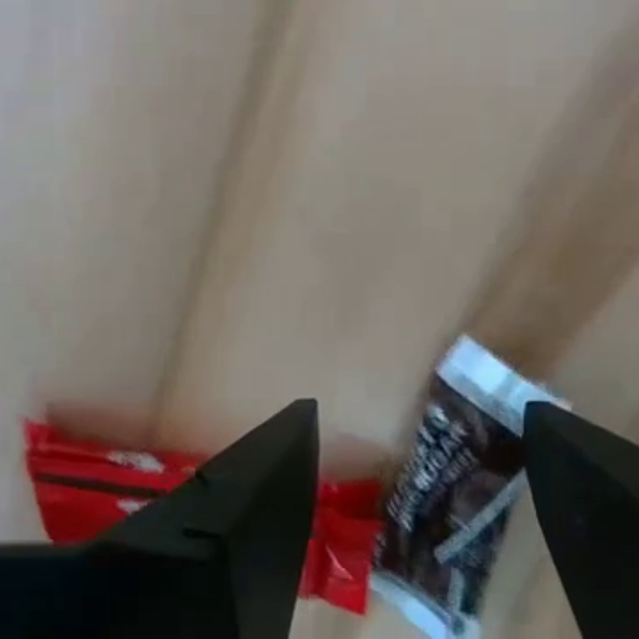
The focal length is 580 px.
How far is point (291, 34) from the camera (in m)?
0.106
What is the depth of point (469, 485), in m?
0.120
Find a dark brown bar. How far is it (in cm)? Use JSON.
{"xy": [453, 506], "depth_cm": 12.2}
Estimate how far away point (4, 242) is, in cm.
12.9
